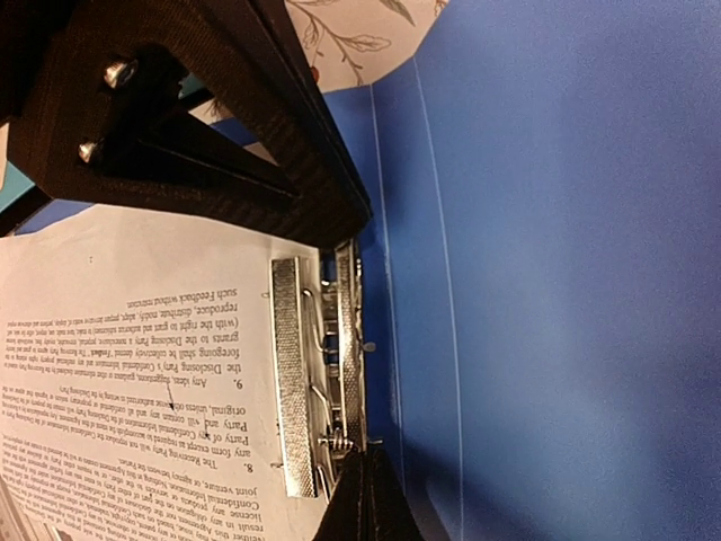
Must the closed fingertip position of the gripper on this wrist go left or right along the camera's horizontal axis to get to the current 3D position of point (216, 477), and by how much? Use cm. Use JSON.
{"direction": "left", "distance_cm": 4.3}

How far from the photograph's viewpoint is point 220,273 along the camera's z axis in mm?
103

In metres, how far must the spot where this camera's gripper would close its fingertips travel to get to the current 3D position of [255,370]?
0.04

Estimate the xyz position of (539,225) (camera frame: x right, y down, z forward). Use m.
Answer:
(0.035, -0.008, 0.070)

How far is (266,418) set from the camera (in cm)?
9.2

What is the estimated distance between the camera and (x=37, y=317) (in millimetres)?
137

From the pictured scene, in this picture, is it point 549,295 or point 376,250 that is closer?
point 549,295

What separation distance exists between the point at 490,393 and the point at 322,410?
3.9 cm

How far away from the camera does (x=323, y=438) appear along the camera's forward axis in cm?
8.6

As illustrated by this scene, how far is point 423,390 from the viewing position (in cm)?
8.5

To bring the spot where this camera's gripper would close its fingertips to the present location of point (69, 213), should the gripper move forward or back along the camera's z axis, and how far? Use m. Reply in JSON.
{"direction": "forward", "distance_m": 0.045}

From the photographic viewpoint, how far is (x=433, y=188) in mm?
88

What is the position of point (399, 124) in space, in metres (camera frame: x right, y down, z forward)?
(0.010, -0.038, 0.096)

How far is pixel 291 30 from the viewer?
0.07 metres

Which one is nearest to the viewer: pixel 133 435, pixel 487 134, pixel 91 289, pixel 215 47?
pixel 215 47

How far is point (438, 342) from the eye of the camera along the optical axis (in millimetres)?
84

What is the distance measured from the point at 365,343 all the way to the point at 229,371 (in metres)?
0.04

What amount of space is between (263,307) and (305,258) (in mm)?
17

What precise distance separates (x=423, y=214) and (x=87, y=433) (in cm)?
14.1

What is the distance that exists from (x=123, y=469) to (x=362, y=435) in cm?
8.9

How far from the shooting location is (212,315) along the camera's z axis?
0.10m

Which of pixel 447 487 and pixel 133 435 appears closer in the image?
pixel 447 487

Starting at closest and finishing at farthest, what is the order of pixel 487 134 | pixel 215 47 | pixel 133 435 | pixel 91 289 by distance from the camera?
pixel 215 47 < pixel 487 134 < pixel 133 435 < pixel 91 289

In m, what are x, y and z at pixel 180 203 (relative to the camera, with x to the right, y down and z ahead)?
(-0.040, -0.014, 0.077)

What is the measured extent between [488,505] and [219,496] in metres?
0.07

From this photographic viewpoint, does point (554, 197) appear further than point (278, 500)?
No

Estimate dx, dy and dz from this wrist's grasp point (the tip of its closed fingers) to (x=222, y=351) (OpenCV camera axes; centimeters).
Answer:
(-3.9, -3.0, 0.4)
